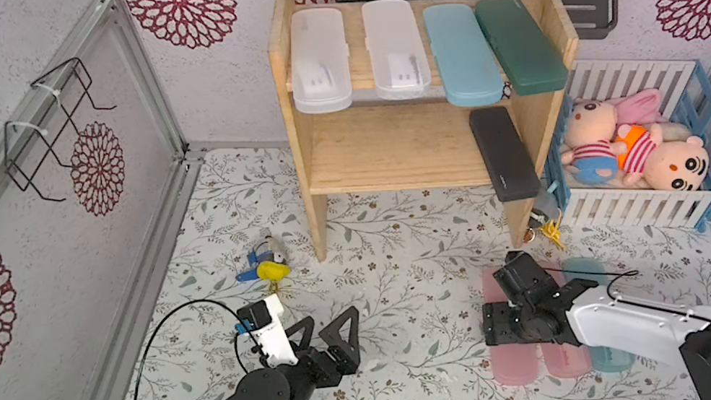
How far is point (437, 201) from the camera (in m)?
1.14
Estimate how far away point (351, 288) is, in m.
1.01
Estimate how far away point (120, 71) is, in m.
1.06
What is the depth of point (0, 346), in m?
0.74
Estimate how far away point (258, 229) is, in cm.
109.1
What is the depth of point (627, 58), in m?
1.13
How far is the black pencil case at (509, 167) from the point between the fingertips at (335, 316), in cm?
37.0
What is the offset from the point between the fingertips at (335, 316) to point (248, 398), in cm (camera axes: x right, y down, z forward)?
-6.4, 4.1, -20.3
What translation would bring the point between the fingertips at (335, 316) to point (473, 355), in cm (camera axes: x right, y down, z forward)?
21.6, 10.1, 15.0
